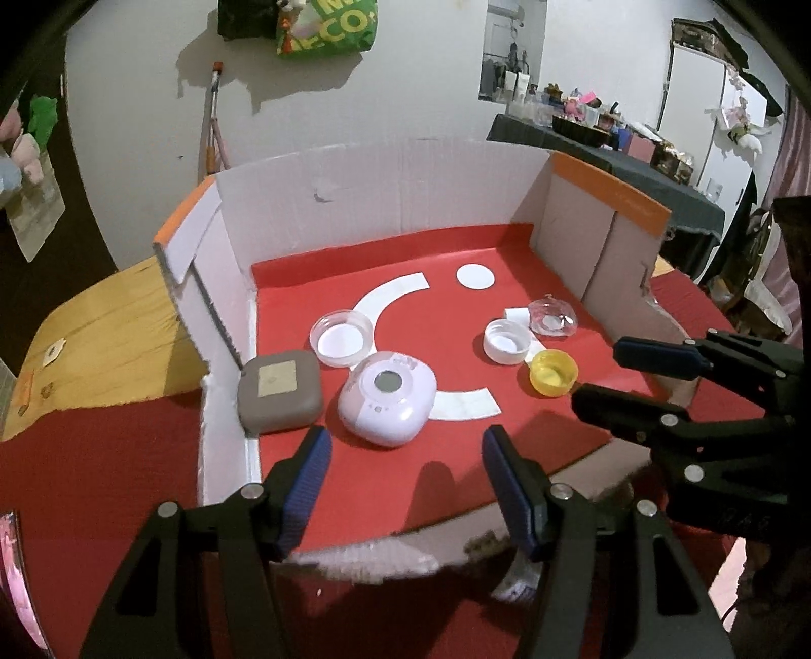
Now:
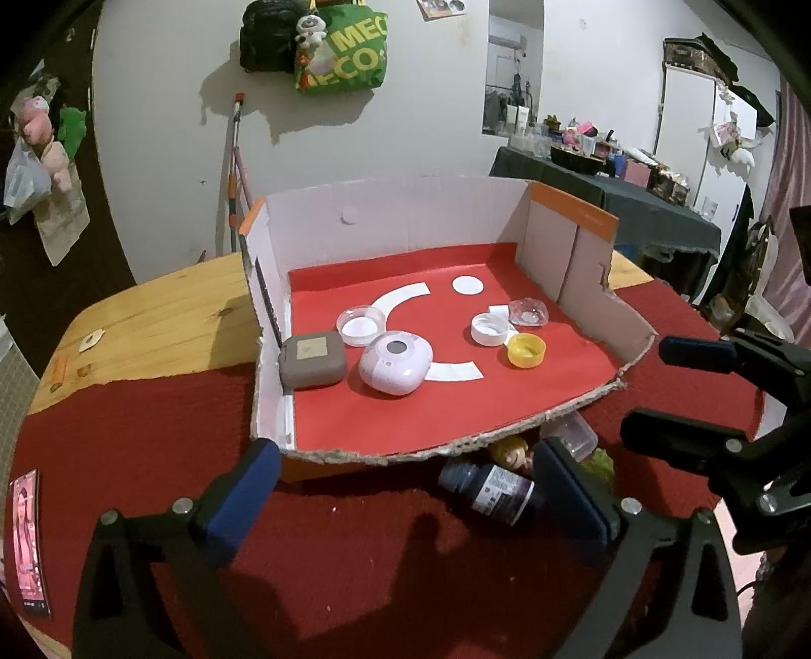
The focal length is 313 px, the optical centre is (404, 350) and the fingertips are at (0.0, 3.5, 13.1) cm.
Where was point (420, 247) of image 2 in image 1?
[416, 229]
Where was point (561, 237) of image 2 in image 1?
[591, 223]
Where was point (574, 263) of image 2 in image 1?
[606, 257]
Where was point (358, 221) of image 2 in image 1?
[337, 197]
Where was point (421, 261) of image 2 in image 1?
[417, 246]
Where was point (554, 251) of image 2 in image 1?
[581, 239]
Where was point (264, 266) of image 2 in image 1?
[208, 271]
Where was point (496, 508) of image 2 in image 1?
[519, 599]
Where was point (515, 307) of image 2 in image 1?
[537, 311]
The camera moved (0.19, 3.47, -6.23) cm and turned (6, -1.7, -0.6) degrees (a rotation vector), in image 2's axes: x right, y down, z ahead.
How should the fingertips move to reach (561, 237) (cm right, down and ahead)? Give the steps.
In image 1: (591, 223)
Lens distortion: too large to triangulate
Estimated depth ≈ 27.0 cm
Right of the camera ≈ 15.7 cm
Down from the camera ≈ -11.3 cm
Offset = (right, down, depth) - fingertips = (15.7, -11.3, 27.0) - (0.0, 3.5, 13.1) = (15.7, -14.8, 13.9) cm
If I closed now, would that point be between the fingertips? no
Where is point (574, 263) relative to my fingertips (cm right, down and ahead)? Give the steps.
In image 1: (606, 257)
Lens distortion: too large to triangulate
Estimated depth ≈ 26.2 cm
Right of the camera ≈ 16.3 cm
Down from the camera ≈ -8.4 cm
Offset = (right, down, depth) - fingertips = (16.3, -8.4, 26.2) - (0.0, 3.5, 13.1) = (16.3, -11.9, 13.1) cm
If I closed now, would that point be between the fingertips? no
